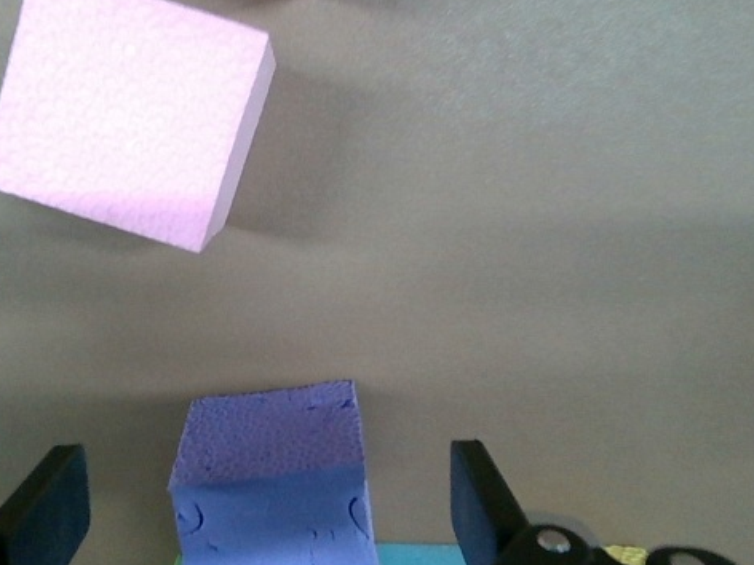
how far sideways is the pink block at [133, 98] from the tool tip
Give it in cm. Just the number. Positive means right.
-3.3
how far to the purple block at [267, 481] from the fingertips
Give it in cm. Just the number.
1.1
